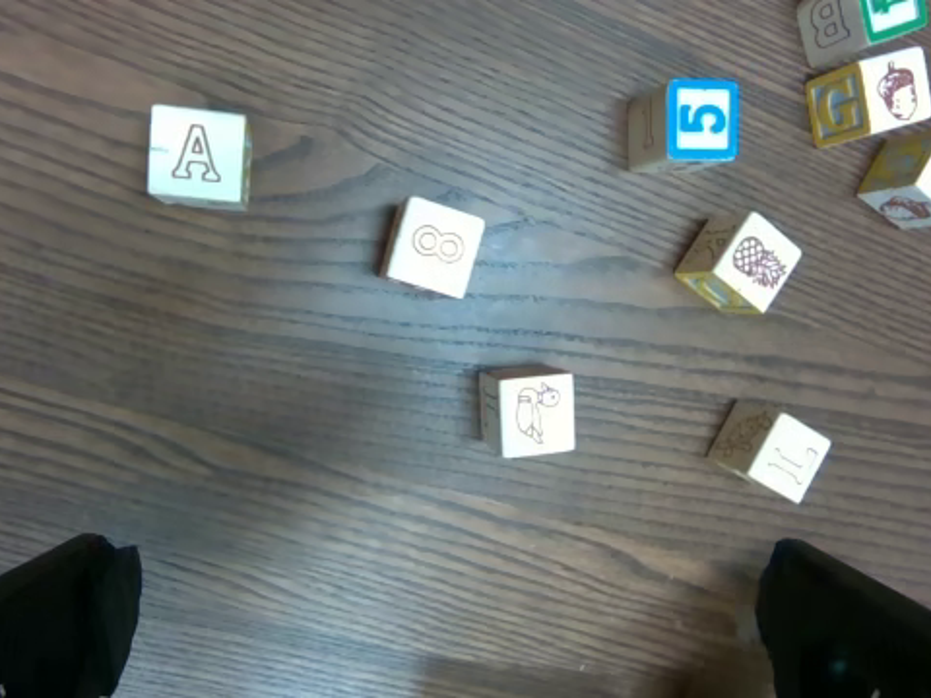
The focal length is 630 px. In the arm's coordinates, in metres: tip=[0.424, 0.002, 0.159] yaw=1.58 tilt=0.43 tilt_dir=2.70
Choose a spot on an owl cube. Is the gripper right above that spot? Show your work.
Owl cube: at (530, 413)
Going straight down, the gripper lands at: (345, 403)
Error right in the image: about 0.067 m
Error up in the image: about -0.001 m
Image right, in the arm's axes = (cos(yaw), sin(yaw)) = (cos(1.58), sin(1.58)) = (-0.009, 1.000)
Image up, in the arm's axes = (-sin(yaw), cos(yaw)) = (-1.000, -0.009)
Move = error right * image right + error up * image up = 0.067 * (-0.009, 1.000) + (-0.001) * (-1.000, -0.009) = (0.000, 0.067) m
Target = tip + move = (0.424, 0.002) + (0.000, 0.067) = (0.424, 0.069) m
Length of the move = sqrt(0.000^2 + 0.067^2) = 0.067 m
Lined up (within 0.02 m)? 0.067 >= 0.02, so no
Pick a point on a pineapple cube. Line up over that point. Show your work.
Pineapple cube: at (739, 262)
Going straight down, the gripper lands at: (345, 403)
Error right in the image: about 0.154 m
Error up in the image: about 0.058 m
Image right, in the arm's axes = (cos(yaw), sin(yaw)) = (cos(1.58), sin(1.58)) = (-0.009, 1.000)
Image up, in the arm's axes = (-sin(yaw), cos(yaw)) = (-1.000, -0.009)
Move = error right * image right + error up * image up = 0.154 * (-0.009, 1.000) + 0.058 * (-1.000, -0.009) = (-0.059, 0.153) m
Target = tip + move = (0.424, 0.002) + (-0.059, 0.153) = (0.365, 0.155) m
Length of the move = sqrt((-0.059)^2 + 0.153^2) = 0.164 m
Lined up before the move (within 0.02 m)? 0.164 >= 0.02, so no
